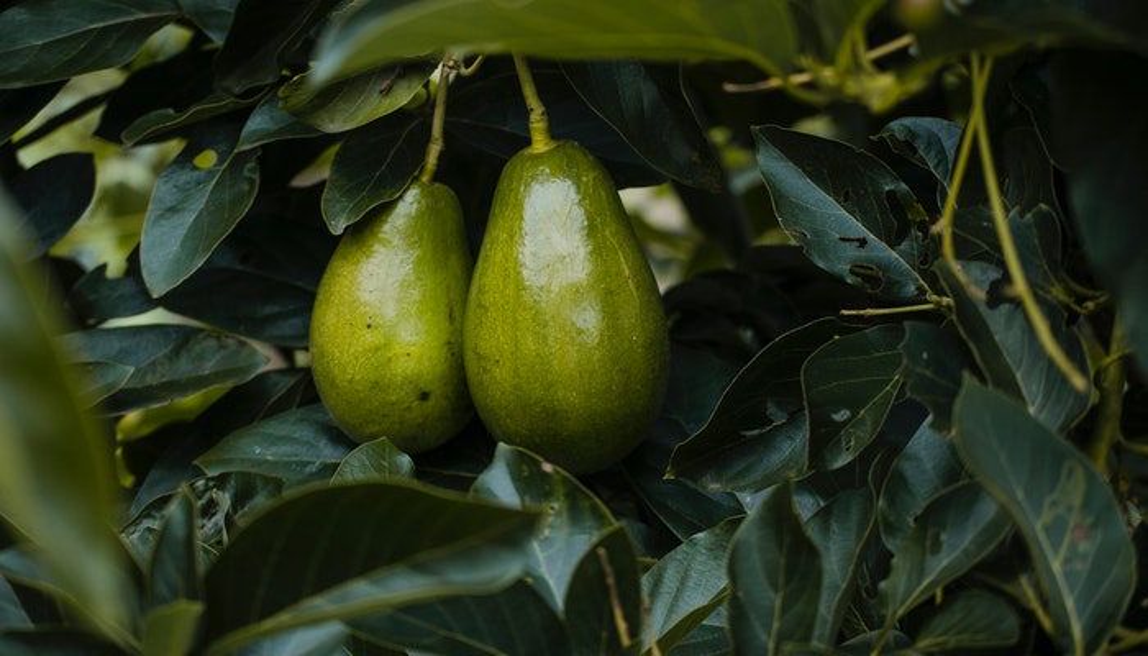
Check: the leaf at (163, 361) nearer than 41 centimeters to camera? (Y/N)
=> N
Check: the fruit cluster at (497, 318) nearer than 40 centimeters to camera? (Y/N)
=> N
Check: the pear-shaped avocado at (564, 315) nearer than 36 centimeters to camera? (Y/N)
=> N
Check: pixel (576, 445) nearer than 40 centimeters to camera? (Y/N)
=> N
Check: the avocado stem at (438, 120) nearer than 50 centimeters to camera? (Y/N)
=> N
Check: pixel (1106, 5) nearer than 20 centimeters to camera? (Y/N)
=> N
